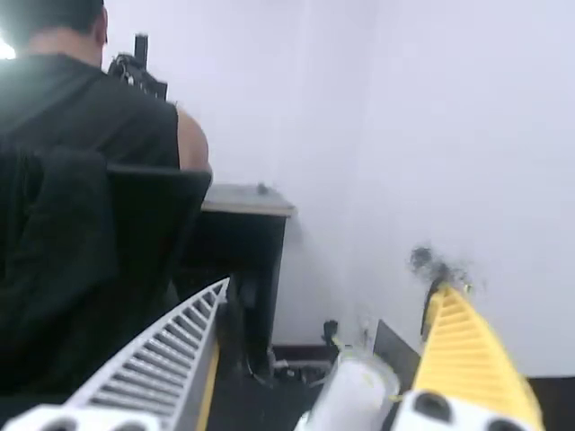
Of the surface at column 510, row 281 and the surface at column 131, row 30, which one is farther from the camera?
The surface at column 131, row 30
In this image, is the surface at column 104, row 222 over 30 cm away from the camera?
Yes
Could you figure out which of the surface at column 257, row 239 and the surface at column 543, row 127 is farther away?
The surface at column 257, row 239
Depth of the surface at column 20, row 164 from the viewer, in cm?
43.3 cm
What distance is the surface at column 354, row 98 from the camera at, in cm?
145.0 cm
